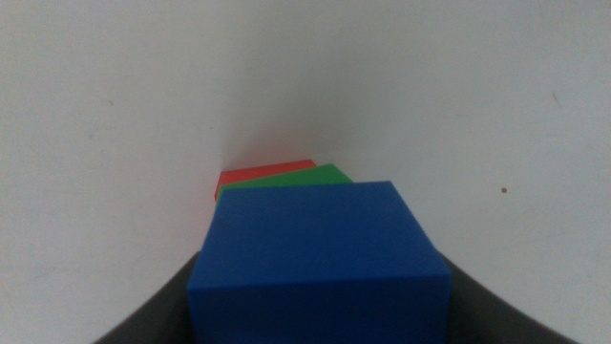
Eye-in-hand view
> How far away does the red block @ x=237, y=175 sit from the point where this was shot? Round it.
9 inches, roughly.
